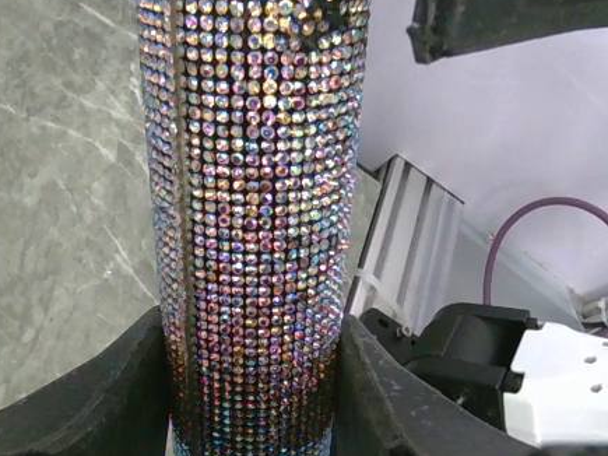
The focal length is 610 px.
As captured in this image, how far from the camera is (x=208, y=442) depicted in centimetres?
11.9

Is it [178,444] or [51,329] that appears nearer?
[178,444]

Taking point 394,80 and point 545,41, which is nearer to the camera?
point 545,41

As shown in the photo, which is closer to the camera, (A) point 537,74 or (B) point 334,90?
(B) point 334,90

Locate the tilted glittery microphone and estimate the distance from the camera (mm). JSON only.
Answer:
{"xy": [250, 164], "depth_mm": 93}

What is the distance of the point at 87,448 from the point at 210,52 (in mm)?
56

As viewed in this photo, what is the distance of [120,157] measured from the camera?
0.448m

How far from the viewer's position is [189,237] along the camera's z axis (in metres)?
0.102

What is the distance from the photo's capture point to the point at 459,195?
25.60 inches

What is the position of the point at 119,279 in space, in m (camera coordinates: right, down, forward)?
(-0.124, 0.034, 0.400)

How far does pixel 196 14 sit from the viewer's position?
0.085 m

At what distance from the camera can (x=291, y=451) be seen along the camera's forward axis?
121mm

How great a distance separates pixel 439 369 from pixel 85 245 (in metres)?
0.240

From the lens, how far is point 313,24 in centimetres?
8.6

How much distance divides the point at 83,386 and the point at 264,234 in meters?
0.038

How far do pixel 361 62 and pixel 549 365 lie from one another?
270 mm

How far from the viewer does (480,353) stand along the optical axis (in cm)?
34.4

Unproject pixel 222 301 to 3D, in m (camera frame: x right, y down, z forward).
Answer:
(-0.014, 0.013, 0.104)
